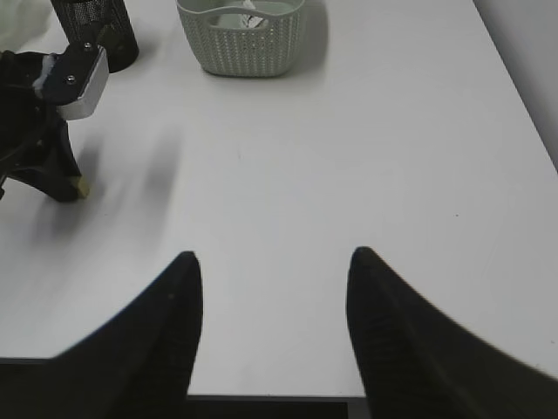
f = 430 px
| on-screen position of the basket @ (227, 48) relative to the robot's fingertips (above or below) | Above. |
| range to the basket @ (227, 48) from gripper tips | 42 centimeters. |
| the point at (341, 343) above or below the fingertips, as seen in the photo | Below. |
